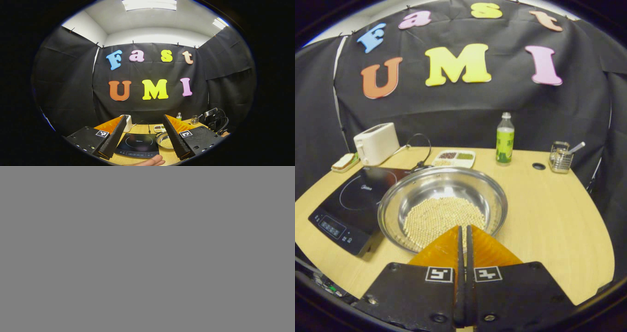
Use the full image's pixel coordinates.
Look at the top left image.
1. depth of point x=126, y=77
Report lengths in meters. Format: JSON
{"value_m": 0.991}
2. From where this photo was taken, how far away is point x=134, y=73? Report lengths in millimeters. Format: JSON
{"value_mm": 1006}
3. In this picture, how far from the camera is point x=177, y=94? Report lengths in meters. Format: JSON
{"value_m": 0.918}
